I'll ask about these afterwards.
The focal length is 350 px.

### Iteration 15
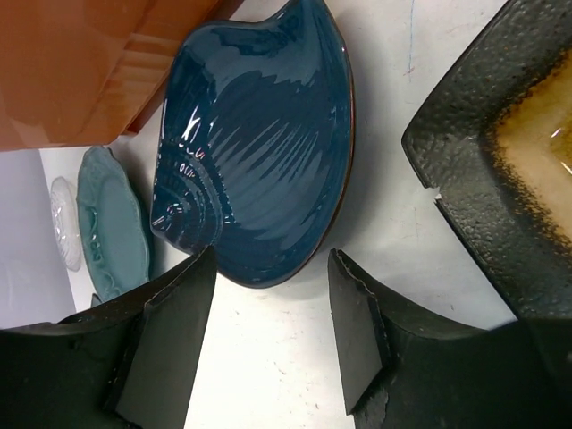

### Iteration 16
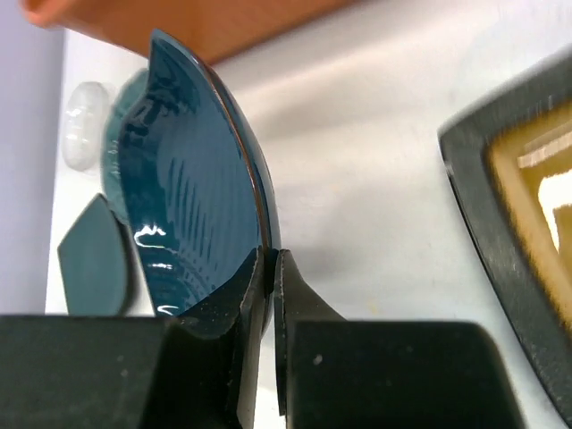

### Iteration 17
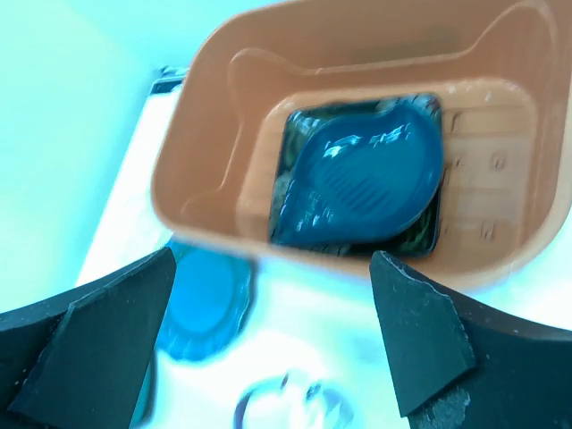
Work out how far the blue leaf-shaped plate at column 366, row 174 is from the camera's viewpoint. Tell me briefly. 37.8 cm, roughly.
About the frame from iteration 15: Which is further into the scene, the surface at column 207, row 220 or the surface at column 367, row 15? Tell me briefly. Looks like the surface at column 207, row 220.
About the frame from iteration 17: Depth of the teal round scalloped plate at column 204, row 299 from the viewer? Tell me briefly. Looks like 51.2 cm.
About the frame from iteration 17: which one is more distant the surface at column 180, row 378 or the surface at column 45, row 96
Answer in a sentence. The surface at column 45, row 96 is more distant.
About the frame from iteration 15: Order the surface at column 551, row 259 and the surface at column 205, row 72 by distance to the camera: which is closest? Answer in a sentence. The surface at column 551, row 259 sits closer.
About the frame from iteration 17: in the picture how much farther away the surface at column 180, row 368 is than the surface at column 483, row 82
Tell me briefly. Around 12.1 cm deeper.
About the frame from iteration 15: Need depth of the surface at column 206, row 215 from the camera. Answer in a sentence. Its depth is about 25.4 cm.
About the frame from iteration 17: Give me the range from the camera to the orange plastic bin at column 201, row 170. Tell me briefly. About 44.9 cm from the camera.
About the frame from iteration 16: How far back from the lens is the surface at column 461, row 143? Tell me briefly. Close to 22.1 cm.
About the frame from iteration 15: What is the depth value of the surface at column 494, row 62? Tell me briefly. 11.1 cm.
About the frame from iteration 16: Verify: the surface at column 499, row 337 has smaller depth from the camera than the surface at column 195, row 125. no
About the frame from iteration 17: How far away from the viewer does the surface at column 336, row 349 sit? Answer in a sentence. I'd say 40.4 cm.
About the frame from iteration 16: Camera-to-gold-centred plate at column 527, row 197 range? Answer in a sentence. The camera is 20.9 cm from the gold-centred plate at column 527, row 197.
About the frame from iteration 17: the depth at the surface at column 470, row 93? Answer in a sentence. The camera is 39.0 cm from the surface at column 470, row 93.
